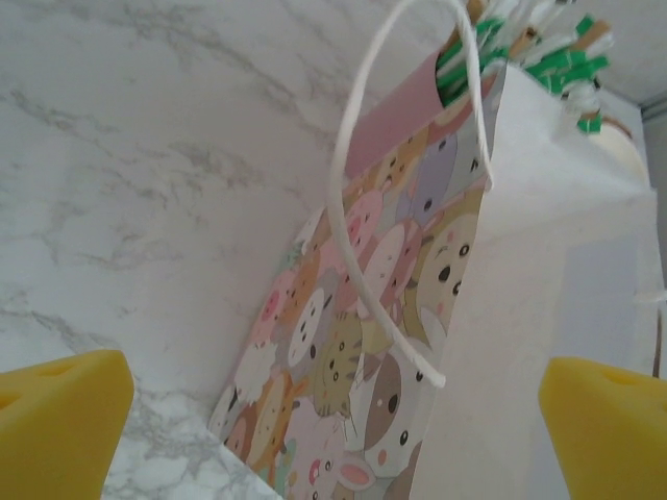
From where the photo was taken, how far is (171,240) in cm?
35.8

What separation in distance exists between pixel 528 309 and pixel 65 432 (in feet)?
0.791

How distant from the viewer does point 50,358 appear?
302 mm

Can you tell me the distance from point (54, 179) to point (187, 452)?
0.811 feet

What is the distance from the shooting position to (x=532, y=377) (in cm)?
22.6

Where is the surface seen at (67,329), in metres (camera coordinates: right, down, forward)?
(-0.204, 0.062, 0.311)

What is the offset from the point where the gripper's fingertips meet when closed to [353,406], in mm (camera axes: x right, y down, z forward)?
(8, 36, 73)

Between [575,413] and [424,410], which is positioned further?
[424,410]

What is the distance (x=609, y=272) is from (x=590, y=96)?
0.548ft

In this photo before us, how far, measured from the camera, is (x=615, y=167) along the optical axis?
20.8cm

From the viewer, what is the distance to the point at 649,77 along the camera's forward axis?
0.752 m

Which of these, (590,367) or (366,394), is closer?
(590,367)

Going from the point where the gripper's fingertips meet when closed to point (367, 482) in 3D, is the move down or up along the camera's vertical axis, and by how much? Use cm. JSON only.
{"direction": "down", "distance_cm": 5.1}

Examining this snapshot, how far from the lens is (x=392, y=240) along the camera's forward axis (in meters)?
0.201

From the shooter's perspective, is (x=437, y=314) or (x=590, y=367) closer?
(x=590, y=367)

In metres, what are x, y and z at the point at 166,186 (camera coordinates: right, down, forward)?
(-0.149, -0.056, 0.365)

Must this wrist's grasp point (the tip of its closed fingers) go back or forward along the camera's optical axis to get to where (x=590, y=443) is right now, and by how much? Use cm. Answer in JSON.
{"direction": "back", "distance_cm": 1.8}

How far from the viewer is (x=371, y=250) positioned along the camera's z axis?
217mm

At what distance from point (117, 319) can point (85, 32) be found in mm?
257

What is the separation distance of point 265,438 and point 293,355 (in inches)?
1.92

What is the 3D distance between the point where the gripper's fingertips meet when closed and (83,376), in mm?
52

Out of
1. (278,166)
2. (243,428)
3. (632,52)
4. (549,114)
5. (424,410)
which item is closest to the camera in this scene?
(424,410)

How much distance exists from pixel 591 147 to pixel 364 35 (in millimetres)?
383

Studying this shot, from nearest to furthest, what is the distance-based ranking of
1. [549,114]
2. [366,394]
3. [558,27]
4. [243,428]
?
[366,394] → [549,114] → [243,428] → [558,27]

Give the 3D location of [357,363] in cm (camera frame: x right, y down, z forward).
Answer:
(1.2, 5.1, 18.1)

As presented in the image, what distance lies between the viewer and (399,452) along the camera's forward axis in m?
0.130

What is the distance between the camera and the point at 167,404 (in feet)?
1.086
